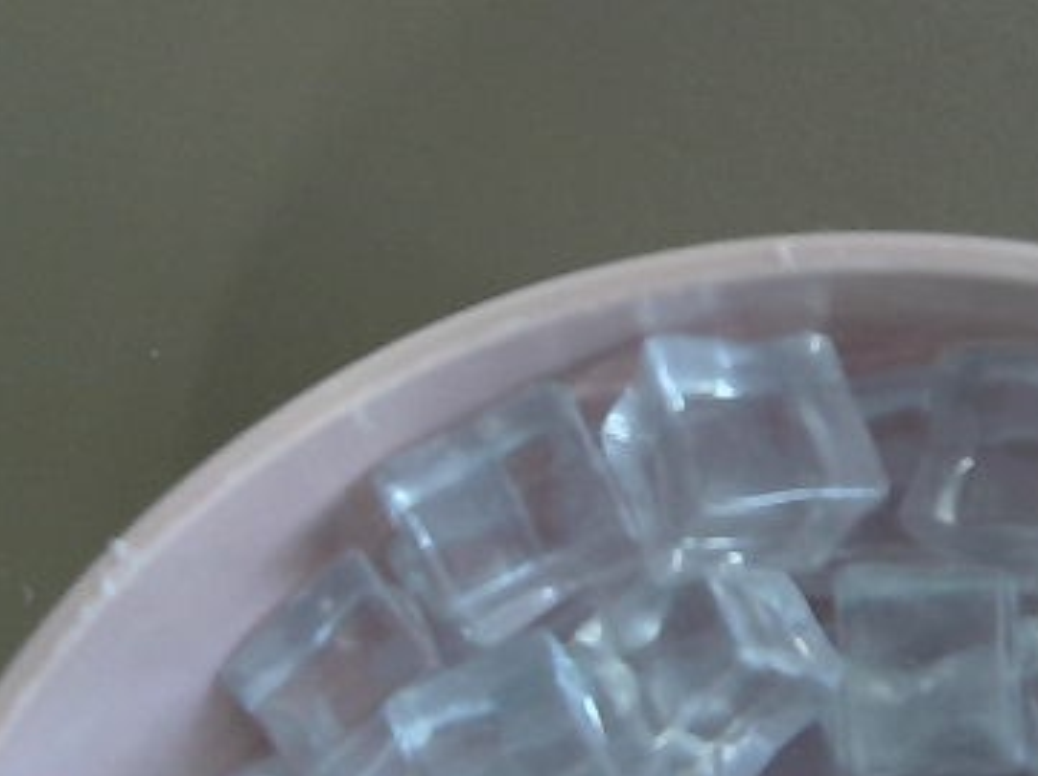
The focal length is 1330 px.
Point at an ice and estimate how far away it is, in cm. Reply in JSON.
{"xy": [504, 507], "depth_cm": 14.8}
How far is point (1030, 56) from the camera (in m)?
0.22
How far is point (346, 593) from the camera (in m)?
0.16
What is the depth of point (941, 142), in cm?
21.8
